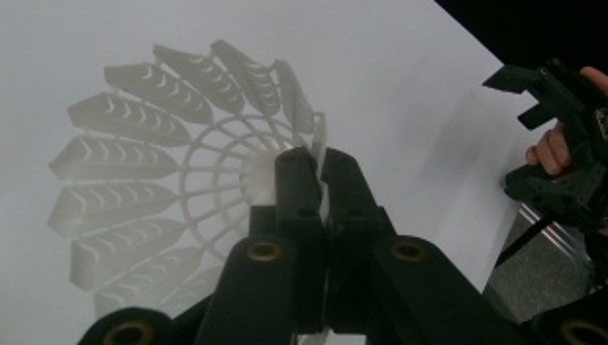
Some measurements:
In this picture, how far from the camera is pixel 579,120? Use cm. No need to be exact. The distance from the camera to pixel 579,120 is 36 centimeters.
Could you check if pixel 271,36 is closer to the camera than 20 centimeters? nope
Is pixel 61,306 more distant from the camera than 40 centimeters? nope
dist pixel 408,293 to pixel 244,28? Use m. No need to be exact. The distance from pixel 408,293 to pixel 244,28 is 0.37 meters.
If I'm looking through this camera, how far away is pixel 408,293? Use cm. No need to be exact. Looking through the camera, pixel 408,293 is about 6 centimeters away.
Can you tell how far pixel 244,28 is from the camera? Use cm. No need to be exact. Pixel 244,28 sits 39 centimeters from the camera.
